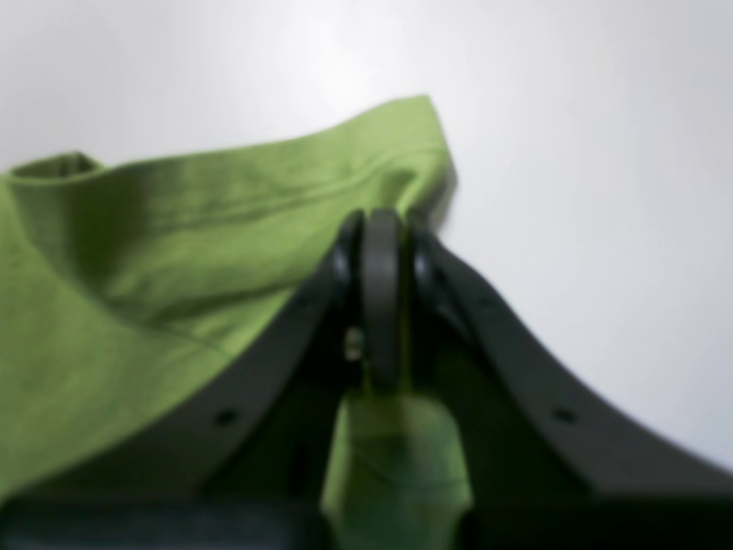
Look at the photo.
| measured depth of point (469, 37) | 4.5in |
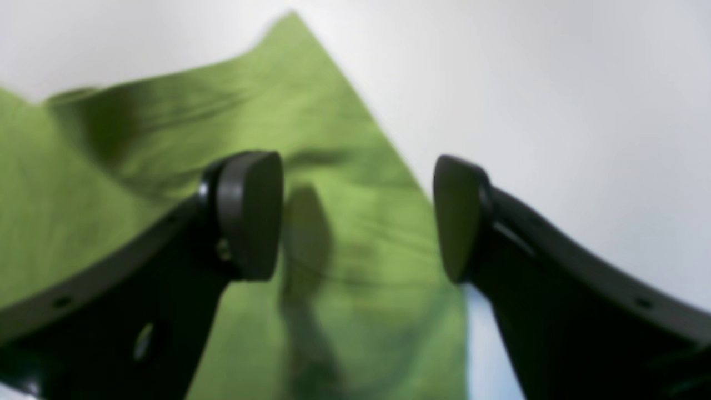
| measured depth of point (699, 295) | 4.9in |
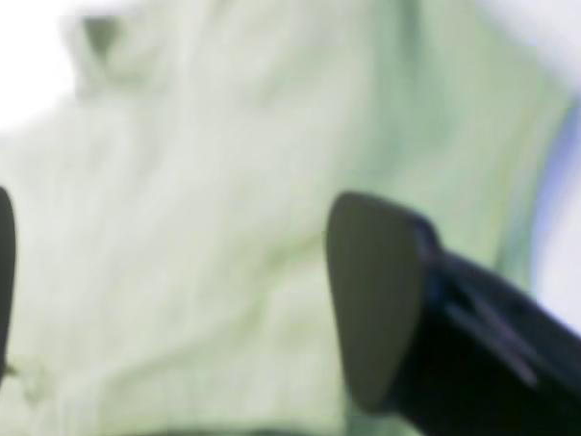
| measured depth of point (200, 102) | 10.4in |
